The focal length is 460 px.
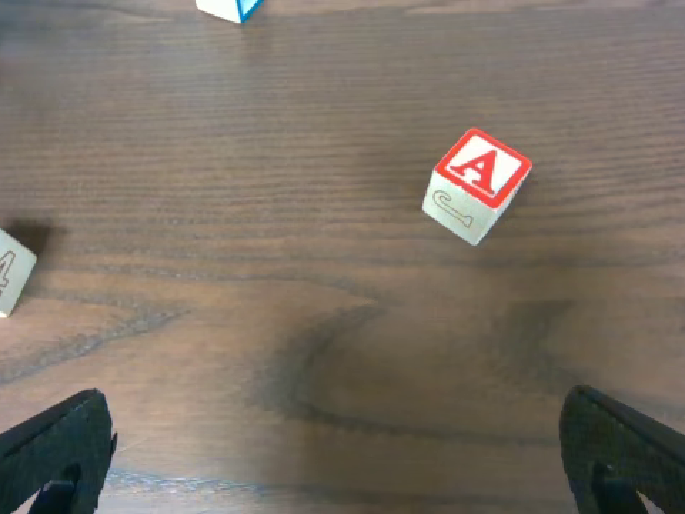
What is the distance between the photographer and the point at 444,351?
18.3cm

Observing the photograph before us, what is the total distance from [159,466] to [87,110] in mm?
180

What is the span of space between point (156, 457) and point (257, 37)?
0.219 m

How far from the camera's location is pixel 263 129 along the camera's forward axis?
0.231 m

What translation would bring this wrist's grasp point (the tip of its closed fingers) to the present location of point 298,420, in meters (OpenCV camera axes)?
(-0.013, 0.026, 0.076)

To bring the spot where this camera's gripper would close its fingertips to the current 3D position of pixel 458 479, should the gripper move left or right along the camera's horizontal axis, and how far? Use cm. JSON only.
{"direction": "right", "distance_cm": 4.4}

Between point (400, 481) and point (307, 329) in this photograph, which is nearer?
point (400, 481)

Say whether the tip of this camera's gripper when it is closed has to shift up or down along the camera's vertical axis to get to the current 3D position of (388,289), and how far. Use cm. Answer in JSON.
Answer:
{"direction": "up", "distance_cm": 2.1}

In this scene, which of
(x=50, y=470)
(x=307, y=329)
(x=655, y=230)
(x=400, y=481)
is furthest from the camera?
(x=655, y=230)

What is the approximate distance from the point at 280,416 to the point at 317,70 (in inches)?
6.97

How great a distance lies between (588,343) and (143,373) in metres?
0.175

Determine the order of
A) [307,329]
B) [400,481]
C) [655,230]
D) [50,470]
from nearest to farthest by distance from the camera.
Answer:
[50,470] < [400,481] < [307,329] < [655,230]

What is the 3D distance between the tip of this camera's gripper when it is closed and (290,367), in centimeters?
8.7

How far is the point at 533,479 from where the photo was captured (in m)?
0.164

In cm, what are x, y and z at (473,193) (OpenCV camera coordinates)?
(5.0, -2.4, 17.9)

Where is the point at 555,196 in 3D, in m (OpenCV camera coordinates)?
(0.098, -0.028, 0.215)

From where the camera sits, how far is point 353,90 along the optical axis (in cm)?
24.2

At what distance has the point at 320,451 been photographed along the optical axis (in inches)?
6.56

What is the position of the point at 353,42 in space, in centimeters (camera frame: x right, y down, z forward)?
(0.6, -12.0, 25.8)

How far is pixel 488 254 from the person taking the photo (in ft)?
0.661

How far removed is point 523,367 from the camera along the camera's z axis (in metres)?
0.181

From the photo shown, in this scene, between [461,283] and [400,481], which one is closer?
[400,481]

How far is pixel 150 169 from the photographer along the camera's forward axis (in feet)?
0.720

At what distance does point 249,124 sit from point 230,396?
132 millimetres

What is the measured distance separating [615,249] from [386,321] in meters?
0.106

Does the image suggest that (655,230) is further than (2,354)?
Yes

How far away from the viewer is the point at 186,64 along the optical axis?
25.0cm
